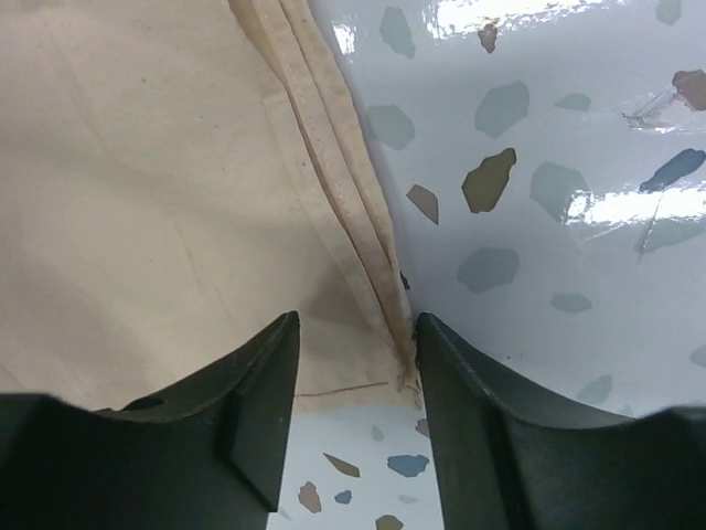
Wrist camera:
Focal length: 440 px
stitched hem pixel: (331, 166)
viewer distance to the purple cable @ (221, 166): no purple cable in view
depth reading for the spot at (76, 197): 16.4 centimetres
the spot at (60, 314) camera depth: 19.4 centimetres
